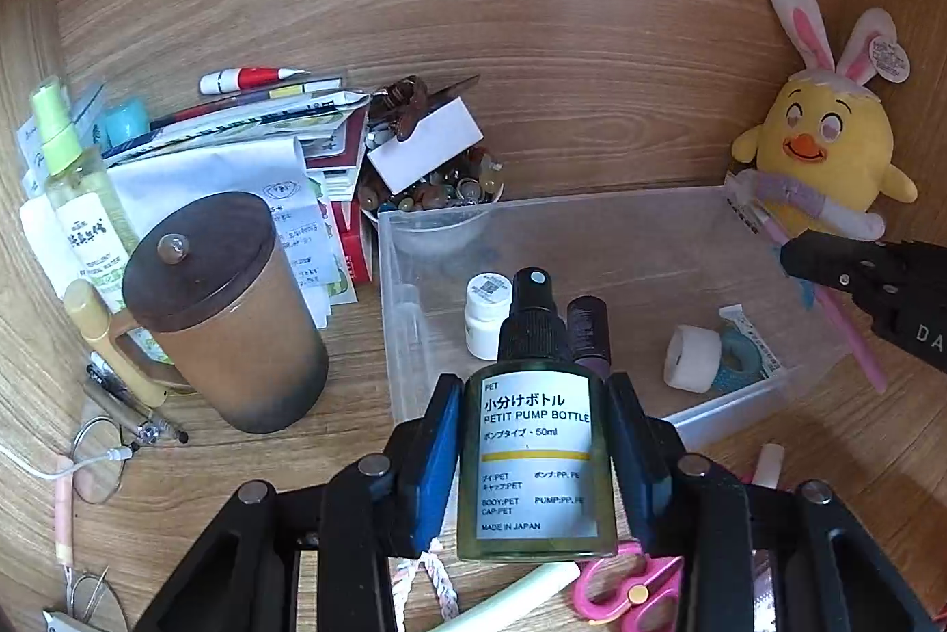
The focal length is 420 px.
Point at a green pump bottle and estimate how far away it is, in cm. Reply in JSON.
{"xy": [533, 457], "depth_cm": 8.8}
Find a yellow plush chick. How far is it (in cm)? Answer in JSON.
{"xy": [826, 133], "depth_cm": 30.2}
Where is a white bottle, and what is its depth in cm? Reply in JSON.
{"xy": [488, 293], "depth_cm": 22.5}
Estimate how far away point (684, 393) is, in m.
0.250
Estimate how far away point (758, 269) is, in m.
0.281
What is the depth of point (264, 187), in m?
0.184
